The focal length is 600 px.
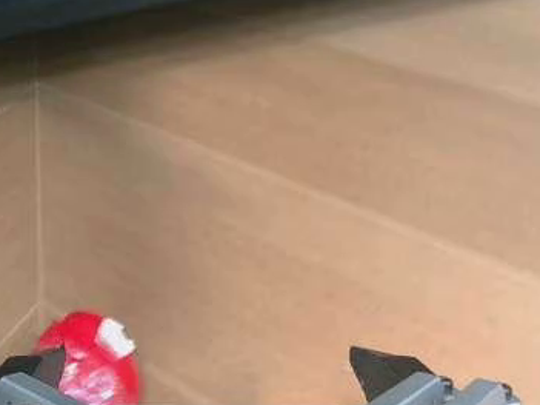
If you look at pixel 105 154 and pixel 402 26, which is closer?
pixel 105 154

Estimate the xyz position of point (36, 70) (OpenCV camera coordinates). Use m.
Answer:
(-0.175, -0.100, 0.435)

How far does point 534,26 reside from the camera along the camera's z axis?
1.534 feet

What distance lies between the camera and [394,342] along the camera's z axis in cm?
29.3

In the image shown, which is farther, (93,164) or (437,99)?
(437,99)

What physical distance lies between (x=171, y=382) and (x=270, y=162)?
0.152 metres

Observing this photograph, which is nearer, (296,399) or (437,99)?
(296,399)

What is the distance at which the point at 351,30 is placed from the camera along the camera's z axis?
0.465m

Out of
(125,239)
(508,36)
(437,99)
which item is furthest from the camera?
(508,36)

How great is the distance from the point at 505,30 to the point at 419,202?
18.8 centimetres

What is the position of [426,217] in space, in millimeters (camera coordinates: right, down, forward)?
(84, 9, 345)

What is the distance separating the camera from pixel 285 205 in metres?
0.349

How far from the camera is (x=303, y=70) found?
433 millimetres

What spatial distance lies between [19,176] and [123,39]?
15.3cm

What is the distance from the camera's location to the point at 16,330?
29.0 cm

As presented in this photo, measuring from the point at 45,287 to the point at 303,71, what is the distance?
0.765ft

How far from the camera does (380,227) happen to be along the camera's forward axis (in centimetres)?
33.9

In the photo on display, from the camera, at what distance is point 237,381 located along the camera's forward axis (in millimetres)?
277

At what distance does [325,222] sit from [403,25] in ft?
0.667

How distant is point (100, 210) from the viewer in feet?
1.130

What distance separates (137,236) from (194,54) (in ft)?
0.566

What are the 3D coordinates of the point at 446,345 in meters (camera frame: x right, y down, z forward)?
(0.081, 0.067, 0.293)

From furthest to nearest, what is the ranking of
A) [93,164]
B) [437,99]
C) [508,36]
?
[508,36]
[437,99]
[93,164]
